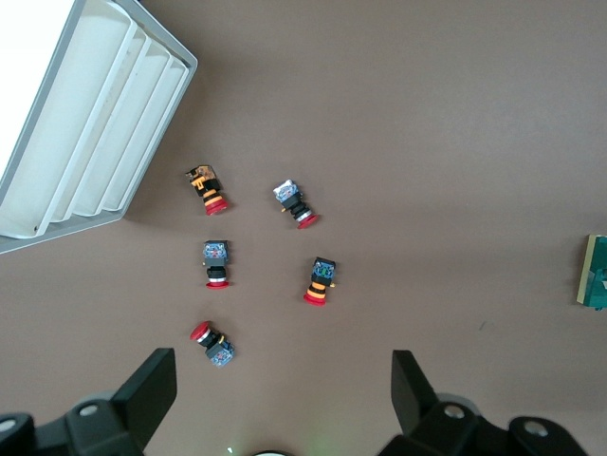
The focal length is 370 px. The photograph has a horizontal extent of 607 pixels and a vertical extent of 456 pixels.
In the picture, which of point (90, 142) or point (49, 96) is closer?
point (49, 96)

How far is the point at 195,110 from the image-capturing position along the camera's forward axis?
0.58 m

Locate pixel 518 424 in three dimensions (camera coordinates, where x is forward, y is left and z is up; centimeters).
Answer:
(9.8, -5.7, -5.2)

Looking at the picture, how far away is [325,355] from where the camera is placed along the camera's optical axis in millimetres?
661

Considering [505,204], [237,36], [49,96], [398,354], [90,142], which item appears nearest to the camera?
[398,354]

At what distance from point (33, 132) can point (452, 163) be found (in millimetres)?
559

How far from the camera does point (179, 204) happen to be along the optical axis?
2.008 ft

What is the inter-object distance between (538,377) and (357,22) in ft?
2.27

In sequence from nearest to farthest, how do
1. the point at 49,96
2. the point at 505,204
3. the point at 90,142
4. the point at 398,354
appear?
the point at 398,354
the point at 49,96
the point at 90,142
the point at 505,204

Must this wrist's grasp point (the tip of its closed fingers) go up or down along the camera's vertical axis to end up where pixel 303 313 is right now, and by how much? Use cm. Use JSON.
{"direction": "down", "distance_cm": 8.0}

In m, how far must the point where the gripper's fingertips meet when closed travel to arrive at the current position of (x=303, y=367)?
0.53

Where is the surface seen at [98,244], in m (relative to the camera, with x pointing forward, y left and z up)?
(0.624, 0.356, -0.021)

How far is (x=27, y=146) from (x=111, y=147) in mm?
143

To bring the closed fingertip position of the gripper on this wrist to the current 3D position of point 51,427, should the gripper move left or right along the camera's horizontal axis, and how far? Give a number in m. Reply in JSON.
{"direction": "left", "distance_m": 0.064}

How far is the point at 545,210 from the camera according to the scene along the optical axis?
0.61m

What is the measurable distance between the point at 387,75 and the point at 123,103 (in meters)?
0.38

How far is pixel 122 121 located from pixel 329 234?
0.35 metres

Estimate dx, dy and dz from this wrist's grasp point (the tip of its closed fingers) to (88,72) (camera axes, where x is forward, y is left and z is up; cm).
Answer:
(20.1, 20.8, 22.2)

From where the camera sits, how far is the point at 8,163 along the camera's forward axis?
0.32 m

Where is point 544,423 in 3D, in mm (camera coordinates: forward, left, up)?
(96, -63, -50)

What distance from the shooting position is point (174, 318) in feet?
2.13

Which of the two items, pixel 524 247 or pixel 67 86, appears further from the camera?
pixel 524 247

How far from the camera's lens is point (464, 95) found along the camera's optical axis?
58.0 centimetres

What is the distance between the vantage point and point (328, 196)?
609 mm

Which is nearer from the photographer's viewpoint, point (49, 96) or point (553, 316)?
point (49, 96)

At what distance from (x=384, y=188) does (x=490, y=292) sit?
0.866ft

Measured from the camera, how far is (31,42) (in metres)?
0.30
